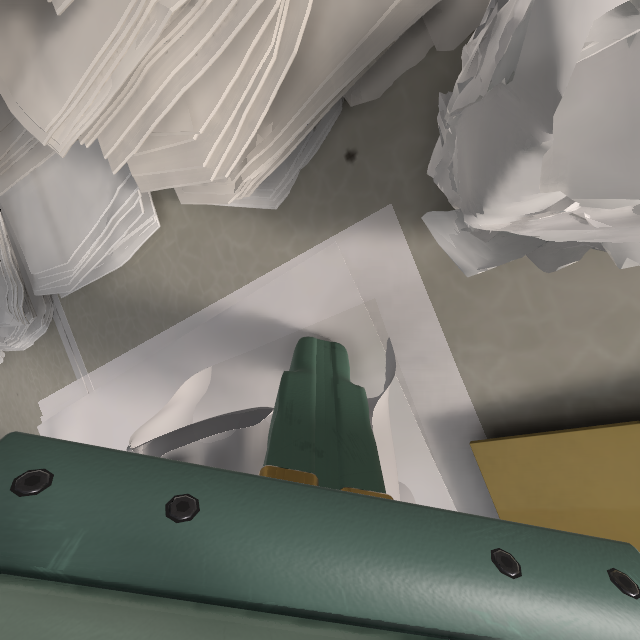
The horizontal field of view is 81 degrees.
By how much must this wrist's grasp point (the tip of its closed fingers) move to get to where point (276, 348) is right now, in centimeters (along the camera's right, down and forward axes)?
(-1.9, -0.4, 1.7)

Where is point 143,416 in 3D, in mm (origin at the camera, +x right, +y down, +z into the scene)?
(-116, 63, 245)

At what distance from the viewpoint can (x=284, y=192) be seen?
15.1 centimetres

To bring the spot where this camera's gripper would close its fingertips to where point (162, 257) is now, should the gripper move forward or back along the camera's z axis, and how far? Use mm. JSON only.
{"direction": "forward", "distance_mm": 51}

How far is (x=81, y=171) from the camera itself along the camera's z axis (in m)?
0.181

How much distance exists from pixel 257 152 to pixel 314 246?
0.132 ft

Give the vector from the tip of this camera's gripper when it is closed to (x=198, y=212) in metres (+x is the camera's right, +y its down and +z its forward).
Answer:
(-0.058, -0.069, 0.029)

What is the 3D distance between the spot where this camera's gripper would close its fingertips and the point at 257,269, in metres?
0.051

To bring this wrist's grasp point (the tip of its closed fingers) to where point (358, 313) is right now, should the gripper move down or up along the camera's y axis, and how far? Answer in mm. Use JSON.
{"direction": "up", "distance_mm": 19}

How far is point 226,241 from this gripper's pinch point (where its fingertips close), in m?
0.072

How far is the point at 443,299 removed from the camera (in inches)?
4.98

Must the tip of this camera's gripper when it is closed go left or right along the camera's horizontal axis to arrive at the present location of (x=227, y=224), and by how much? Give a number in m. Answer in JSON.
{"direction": "left", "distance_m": 0.042}

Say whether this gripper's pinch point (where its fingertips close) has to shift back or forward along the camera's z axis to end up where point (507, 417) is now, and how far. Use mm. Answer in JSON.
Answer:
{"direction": "back", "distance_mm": 29}

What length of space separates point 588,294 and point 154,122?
0.139 meters

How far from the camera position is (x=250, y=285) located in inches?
6.76

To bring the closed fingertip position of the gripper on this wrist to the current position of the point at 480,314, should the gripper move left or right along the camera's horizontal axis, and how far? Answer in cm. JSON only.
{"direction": "right", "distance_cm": 5.3}

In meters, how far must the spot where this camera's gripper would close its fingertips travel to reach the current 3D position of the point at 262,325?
0.035

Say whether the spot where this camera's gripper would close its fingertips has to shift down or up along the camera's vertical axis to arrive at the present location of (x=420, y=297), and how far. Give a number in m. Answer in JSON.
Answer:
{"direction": "up", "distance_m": 0.024}

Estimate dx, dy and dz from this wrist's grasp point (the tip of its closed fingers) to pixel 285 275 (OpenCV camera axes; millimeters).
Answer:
(-14, -36, 7)

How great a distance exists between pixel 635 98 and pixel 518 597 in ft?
0.268
